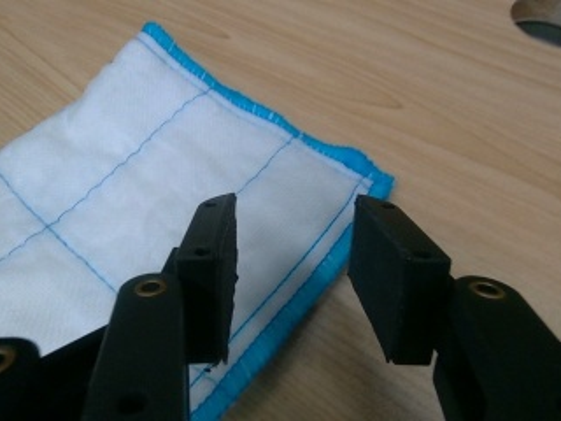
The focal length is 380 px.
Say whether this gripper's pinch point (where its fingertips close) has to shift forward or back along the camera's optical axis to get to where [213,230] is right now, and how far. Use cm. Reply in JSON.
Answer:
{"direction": "back", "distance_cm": 3.5}

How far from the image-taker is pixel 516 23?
204 millimetres

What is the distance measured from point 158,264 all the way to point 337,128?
0.097 meters

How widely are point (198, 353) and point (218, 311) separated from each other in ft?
0.034

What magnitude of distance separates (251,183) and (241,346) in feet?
0.203

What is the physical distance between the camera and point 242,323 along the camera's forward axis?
0.106 metres

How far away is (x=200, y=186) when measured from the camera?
14.3cm

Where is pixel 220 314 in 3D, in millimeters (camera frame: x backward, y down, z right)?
(-73, 20, -12)

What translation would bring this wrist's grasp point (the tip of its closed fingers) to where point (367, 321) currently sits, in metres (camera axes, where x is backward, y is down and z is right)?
(-0.013, 0.030, 0.026)

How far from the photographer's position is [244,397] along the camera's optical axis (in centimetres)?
11.3

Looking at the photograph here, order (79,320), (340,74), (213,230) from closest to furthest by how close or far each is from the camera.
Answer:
1. (213,230)
2. (79,320)
3. (340,74)

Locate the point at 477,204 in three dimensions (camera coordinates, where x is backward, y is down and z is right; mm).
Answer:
(-149, -2, 75)

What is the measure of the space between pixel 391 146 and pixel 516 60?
86 millimetres

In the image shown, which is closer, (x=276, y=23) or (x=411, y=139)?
(x=411, y=139)

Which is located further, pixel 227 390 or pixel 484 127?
pixel 484 127

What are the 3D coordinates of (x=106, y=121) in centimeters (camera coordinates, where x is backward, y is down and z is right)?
(-15.4, -3.7, -7.3)

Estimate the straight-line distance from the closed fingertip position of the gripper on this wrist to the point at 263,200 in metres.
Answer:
0.032

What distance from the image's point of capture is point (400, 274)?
73 millimetres

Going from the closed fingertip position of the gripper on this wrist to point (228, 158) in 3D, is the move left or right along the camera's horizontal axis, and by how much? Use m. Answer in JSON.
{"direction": "left", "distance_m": 0.022}

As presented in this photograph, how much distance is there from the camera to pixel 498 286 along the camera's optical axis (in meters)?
0.071

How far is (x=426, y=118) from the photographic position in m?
0.171

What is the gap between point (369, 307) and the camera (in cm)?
8.8

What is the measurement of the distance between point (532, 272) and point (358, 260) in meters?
0.078

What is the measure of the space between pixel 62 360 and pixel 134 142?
10.7 centimetres

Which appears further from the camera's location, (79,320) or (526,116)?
(526,116)

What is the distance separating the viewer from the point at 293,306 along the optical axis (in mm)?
123

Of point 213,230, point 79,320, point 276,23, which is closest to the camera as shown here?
point 213,230
